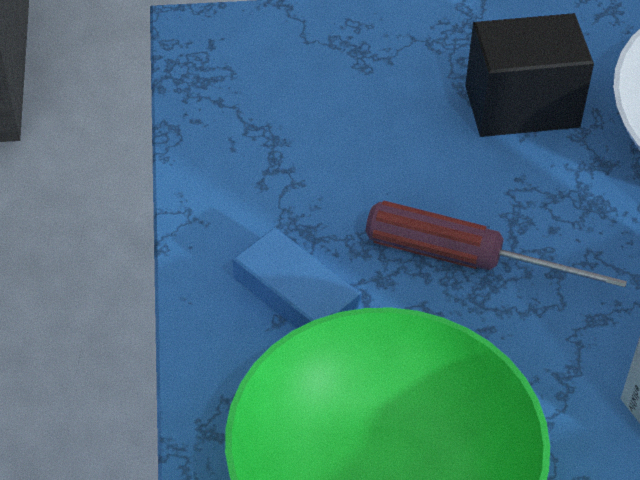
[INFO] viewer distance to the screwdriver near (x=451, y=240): 74 cm
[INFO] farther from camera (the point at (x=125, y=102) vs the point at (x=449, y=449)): the point at (x=125, y=102)
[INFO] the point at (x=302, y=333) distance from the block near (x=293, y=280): 6 cm
